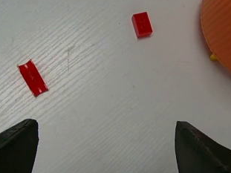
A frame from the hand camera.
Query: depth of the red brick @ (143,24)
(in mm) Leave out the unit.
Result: 318
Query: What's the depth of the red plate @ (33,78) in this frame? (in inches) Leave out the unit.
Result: 11.4
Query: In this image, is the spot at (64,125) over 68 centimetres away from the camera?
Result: no
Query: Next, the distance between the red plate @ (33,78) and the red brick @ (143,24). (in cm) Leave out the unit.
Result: 13.0
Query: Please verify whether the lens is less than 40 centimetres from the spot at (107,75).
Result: yes
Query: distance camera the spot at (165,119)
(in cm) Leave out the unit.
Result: 31.2
